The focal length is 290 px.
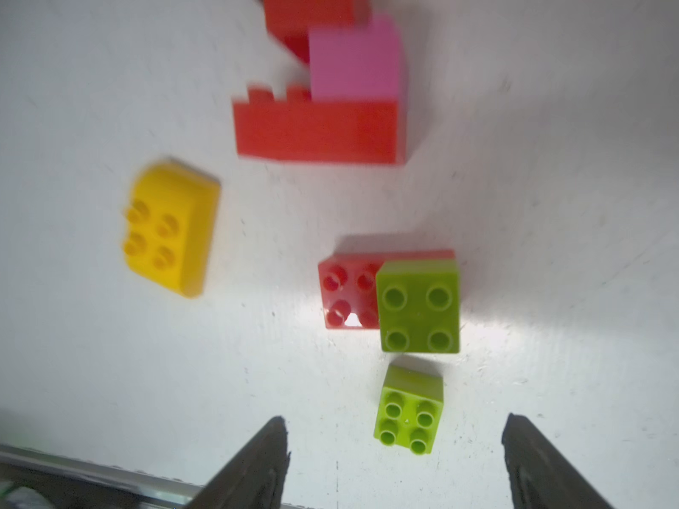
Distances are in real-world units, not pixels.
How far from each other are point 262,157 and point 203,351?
125mm

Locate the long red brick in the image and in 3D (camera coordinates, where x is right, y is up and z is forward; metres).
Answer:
(351, 290), at (0.007, -0.016, 0.130)

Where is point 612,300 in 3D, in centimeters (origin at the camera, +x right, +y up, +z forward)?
(12.6, -2.0, 11.4)

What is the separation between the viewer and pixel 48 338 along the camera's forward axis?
21.7cm

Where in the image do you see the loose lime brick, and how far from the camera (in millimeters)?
[410,411], 138 millimeters

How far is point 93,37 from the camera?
156 millimetres

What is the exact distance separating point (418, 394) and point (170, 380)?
16.0cm

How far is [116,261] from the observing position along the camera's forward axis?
186mm

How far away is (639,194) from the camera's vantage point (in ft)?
0.34

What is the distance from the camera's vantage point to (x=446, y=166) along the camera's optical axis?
123 millimetres

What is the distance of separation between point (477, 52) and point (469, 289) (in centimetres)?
9.5

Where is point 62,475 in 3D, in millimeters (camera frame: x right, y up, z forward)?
(-207, -157, 243)

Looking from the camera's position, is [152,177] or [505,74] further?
[152,177]

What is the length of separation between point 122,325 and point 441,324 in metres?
0.20

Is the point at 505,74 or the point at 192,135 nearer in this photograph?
the point at 505,74

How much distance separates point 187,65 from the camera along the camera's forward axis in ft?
0.48

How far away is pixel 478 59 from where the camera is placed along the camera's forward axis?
4.37 inches

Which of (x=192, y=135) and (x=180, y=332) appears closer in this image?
(x=192, y=135)

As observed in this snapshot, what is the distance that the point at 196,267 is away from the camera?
16.2 centimetres
